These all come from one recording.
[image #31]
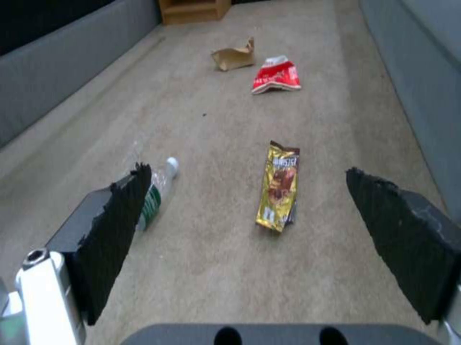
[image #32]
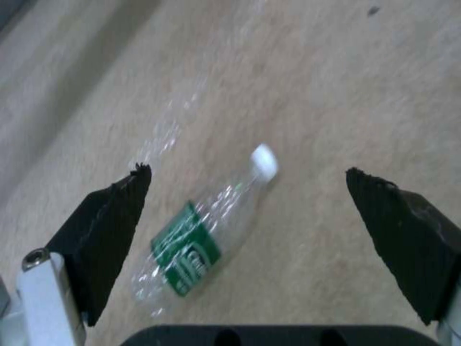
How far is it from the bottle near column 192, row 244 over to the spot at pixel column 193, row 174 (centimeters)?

10.4

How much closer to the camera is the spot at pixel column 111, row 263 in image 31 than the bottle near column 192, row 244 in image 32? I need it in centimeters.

14.0

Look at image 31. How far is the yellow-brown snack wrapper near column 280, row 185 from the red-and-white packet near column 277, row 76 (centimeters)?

40.6

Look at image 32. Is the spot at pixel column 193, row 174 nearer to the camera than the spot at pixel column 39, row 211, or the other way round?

spot at pixel column 193, row 174

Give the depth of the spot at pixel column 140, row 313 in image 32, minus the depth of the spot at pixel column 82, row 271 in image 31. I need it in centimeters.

21.0

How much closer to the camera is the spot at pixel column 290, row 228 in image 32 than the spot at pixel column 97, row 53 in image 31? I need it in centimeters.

85.7

